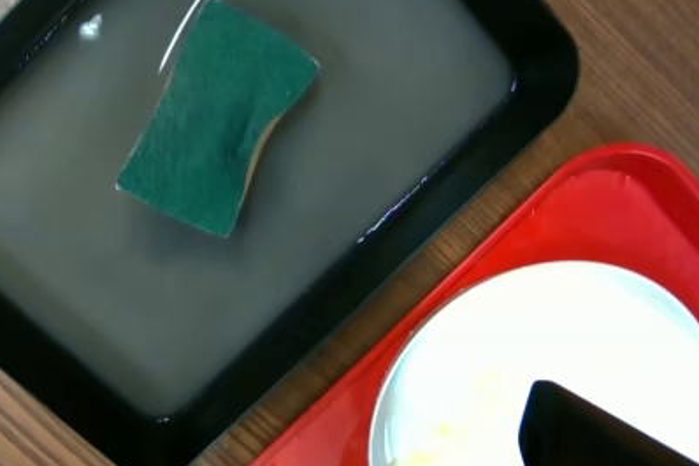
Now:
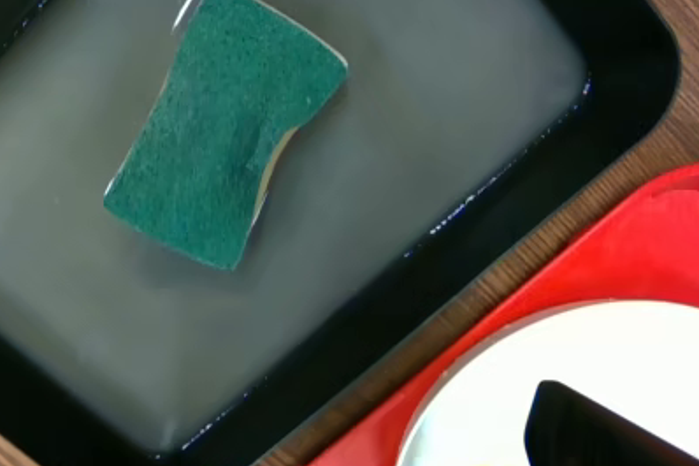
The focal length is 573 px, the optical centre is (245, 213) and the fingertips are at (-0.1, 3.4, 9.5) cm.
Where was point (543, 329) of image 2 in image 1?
[491, 289]
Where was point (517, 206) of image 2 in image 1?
[460, 182]
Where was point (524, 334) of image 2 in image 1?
[475, 295]
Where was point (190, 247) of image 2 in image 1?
[191, 216]
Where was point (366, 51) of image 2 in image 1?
[333, 55]
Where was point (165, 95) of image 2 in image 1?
[169, 90]
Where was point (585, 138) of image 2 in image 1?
[513, 125]
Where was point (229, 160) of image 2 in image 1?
[223, 143]
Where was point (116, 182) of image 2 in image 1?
[129, 163]
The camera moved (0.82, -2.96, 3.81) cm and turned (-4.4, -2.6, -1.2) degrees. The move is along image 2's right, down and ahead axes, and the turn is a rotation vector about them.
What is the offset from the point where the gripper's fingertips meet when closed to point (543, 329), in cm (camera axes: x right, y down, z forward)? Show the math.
Match in image 1: (491, 289)
Lens distortion: small
Corrected for the turn = (491, 289) rotated by (4.4, 2.6, 1.2) degrees = (519, 251)
Shift in y = 251 - 329 = -78 px
Pixels from centre = 251 - 213 = 38 px
Depth = (focal length * move down - pixels from centre * move ahead) / shift = (573 * (-2.96) - 38 * 3.81) / (-78) = (-1696.08 - 144.78) / (-78) = -1840.86 / (-78) = 23.6 cm
Right of the camera = (x - centre x) * depth / focal length = (543 - 245) * 23.6 / 573 = 12.3 cm
Down from the camera = (y - centre y) * depth / focal length = (329 - 213) * 23.6 / 573 = 4.8 cm
Offset = (right, down, depth) - fingertips = (12.3, 4.8, 23.6) - (-0.1, 3.4, 9.5) = (12.4, 1.4, 14.1) cm
Between the fingers? no
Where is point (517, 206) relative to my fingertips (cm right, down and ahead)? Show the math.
Match in image 1: (460, 182)
Lens distortion: small
Corrected for the turn = (460, 182) rotated by (4.4, 2.6, 1.2) degrees = (493, 142)
Shift in y = 142 - 206 = -64 px
Pixels from centre = 142 - 213 = -71 px
Depth = (focal length * move down - pixels from centre * move ahead) / shift = (573 * (-2.96) - (-71) * 3.81) / (-64) = (-1696.08 - (-270.51)) / (-64) = -1425.57 / (-64) = 22.3 cm
Right of the camera = (x - centre x) * depth / focal length = (517 - 245) * 22.3 / 573 = 10.6 cm
Down from the camera = (y - centre y) * depth / focal length = (206 - 213) * 22.3 / 573 = -0.3 cm
Offset = (right, down, depth) - fingertips = (10.6, -0.3, 22.3) - (-0.1, 3.4, 9.5) = (10.7, -3.7, 12.8) cm
Between the fingers? no
